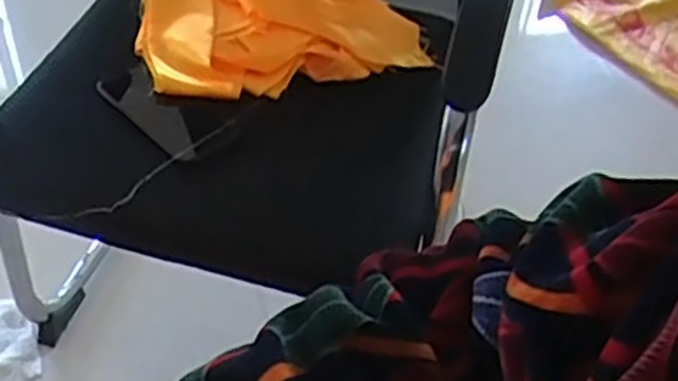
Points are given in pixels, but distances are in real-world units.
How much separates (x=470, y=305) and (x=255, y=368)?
0.306ft

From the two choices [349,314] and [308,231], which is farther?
[308,231]

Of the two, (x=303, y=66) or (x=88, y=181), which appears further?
(x=303, y=66)

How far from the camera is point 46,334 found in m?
1.17

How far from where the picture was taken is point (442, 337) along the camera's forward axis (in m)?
0.36

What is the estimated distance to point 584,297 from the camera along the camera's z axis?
0.29 m

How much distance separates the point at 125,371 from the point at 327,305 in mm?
884

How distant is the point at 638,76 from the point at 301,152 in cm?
120.2

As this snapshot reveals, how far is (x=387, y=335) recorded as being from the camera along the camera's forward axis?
0.35 meters

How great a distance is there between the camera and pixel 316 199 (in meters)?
0.83

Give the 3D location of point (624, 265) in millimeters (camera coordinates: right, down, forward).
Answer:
(92, 24, 279)

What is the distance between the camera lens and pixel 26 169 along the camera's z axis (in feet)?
2.75

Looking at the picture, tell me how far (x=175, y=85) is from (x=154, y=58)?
0.201 ft

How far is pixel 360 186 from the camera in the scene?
825 mm

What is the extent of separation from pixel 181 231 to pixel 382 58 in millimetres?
307

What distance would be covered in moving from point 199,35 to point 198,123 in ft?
0.37

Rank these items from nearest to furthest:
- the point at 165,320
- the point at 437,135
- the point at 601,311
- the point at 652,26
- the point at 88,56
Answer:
the point at 601,311 → the point at 437,135 → the point at 88,56 → the point at 165,320 → the point at 652,26

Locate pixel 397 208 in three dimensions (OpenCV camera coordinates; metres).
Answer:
(0.057, 0.017, 0.834)

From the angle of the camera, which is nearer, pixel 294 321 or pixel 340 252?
pixel 294 321

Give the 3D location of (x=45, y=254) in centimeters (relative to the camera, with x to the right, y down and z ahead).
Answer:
(-43.2, 9.4, 123.6)

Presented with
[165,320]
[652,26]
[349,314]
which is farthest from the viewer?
[652,26]

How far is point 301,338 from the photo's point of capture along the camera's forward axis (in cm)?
34.8

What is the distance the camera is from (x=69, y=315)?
1.18 metres
